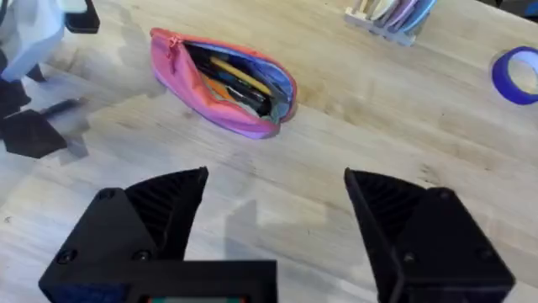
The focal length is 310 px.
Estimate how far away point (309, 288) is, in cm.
42.9
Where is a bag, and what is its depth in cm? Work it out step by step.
Pixel: (220, 84)
Edges: (204, 117), (233, 44)
Apparent size = sqrt((233 - 204)^2 + (117 - 44)^2) = 79 px
Real size ≈ 10.5 cm
Distance = focal length * real size / apparent size = 310 * 10.5 / 79 = 41.2 cm
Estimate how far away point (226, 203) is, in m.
0.447
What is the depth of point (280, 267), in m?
0.432
